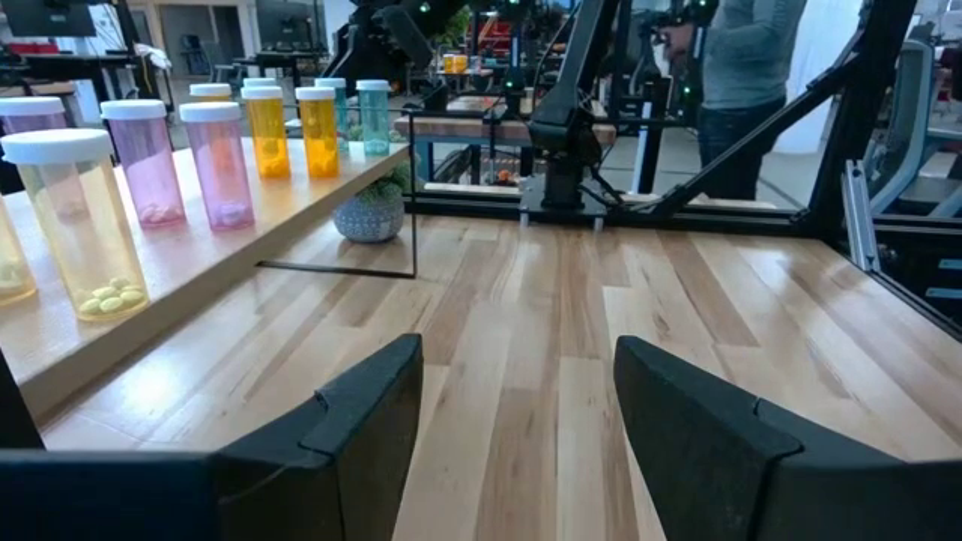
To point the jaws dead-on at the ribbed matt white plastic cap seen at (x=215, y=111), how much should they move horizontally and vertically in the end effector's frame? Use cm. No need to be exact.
Left 14 cm; up 5 cm.
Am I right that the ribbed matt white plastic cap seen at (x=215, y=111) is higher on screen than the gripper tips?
Yes.
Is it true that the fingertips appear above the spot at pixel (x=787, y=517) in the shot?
Yes.
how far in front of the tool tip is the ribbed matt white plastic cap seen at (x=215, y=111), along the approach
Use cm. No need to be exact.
15 cm.
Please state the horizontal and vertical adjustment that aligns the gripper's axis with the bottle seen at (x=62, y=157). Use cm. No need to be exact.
Left 15 cm; up 4 cm.
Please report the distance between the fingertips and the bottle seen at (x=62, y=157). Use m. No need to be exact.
0.16 m.
